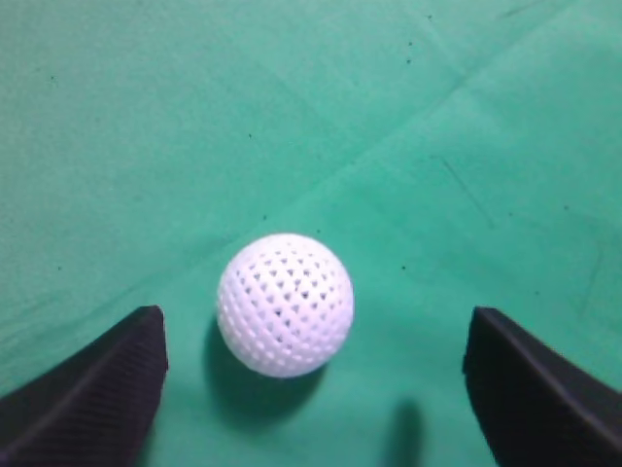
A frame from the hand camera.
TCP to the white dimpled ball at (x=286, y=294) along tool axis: 0.2 inches
